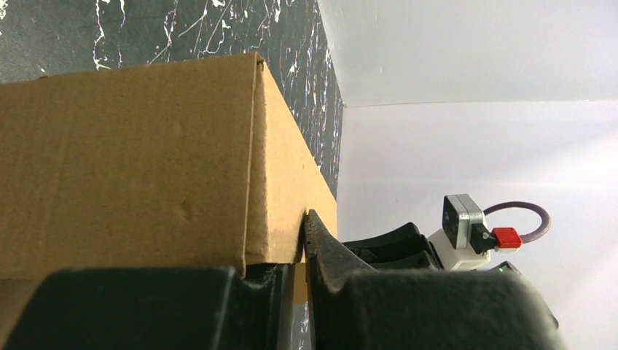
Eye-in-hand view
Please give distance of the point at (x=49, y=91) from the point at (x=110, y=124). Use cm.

I get 2.4 centimetres.

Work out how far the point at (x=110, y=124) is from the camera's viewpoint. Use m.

Close to 0.083 metres.

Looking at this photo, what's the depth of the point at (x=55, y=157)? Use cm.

About 8.2 centimetres from the camera.

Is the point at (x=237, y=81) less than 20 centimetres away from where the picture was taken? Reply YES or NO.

YES

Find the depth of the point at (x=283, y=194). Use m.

0.095 metres, roughly.

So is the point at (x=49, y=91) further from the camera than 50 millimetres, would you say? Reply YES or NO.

YES

